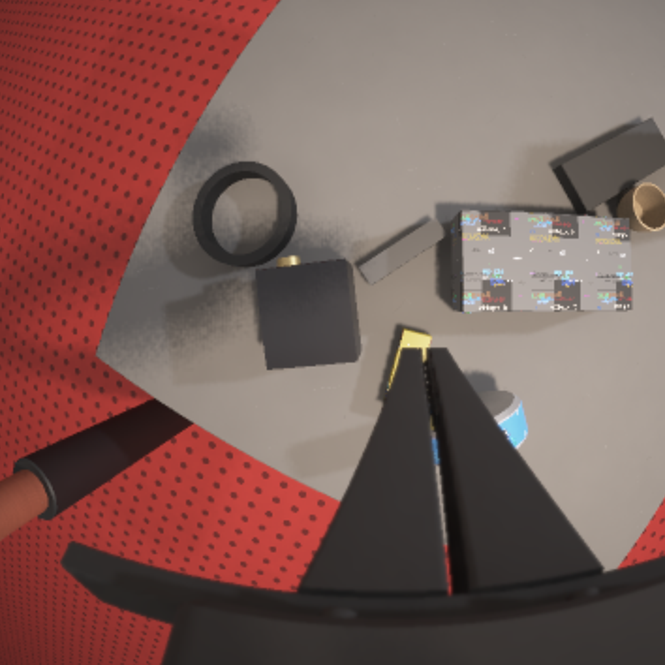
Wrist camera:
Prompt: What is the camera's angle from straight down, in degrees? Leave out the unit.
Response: 9

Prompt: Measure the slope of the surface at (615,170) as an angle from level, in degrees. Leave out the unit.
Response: 0

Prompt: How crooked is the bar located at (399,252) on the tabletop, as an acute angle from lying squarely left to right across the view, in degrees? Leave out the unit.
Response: 34

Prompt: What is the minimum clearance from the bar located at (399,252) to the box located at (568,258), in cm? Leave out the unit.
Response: 0.6

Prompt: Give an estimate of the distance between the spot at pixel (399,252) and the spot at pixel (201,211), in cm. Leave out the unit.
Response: 18.1

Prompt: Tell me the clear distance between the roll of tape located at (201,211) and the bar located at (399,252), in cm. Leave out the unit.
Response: 6.9

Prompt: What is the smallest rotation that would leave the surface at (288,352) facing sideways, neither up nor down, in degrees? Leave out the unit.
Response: 90

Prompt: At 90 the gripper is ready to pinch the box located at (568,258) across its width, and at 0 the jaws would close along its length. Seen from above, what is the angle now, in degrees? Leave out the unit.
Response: 1

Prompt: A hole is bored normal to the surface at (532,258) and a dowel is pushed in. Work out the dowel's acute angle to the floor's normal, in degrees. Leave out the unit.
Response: 0

